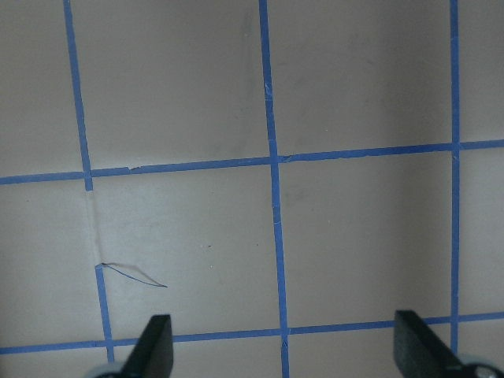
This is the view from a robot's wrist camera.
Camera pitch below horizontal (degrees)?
82
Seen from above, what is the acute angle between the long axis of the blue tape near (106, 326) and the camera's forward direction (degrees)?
4
